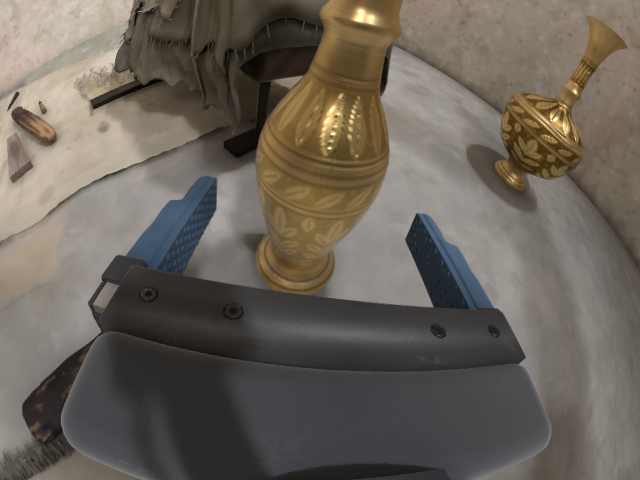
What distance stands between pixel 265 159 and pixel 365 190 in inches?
2.37

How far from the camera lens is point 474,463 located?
0.120 feet

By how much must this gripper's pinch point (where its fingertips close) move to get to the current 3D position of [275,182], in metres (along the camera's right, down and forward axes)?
(-0.024, -0.016, 0.004)

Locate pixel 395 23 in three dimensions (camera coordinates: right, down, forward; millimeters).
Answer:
(34, -98, 98)

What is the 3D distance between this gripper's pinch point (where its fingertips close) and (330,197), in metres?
0.010

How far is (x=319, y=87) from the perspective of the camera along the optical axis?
0.125 meters

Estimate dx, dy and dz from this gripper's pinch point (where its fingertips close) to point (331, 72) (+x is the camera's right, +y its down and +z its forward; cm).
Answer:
(0.7, -6.4, -3.4)

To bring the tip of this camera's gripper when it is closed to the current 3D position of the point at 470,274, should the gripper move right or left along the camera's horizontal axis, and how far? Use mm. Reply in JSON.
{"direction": "right", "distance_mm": 68}

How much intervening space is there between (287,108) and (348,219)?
0.251 feet

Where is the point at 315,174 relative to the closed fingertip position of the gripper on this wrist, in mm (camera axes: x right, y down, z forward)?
(-1, -17, -9)

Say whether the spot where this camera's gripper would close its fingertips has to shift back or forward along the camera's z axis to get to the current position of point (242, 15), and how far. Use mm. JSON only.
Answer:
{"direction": "forward", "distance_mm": 20}

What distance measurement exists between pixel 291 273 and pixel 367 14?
0.215 meters

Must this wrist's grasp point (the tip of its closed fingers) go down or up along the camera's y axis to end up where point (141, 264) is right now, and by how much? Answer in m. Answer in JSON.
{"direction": "down", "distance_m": 0.024}

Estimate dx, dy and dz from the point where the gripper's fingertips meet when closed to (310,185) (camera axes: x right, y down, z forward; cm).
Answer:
(-0.4, -1.2, -0.4)

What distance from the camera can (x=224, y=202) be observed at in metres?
0.319

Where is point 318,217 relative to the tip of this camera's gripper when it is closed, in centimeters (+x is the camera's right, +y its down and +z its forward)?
(0.0, 0.3, 1.4)

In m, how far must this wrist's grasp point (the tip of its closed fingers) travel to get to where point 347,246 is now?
0.171

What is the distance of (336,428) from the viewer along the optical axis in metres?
0.041

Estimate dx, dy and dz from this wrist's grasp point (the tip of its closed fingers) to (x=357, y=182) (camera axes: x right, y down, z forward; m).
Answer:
(0.022, -0.015, -0.002)

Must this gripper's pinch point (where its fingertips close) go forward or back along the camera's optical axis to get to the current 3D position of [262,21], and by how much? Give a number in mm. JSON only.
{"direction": "forward", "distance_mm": 30}
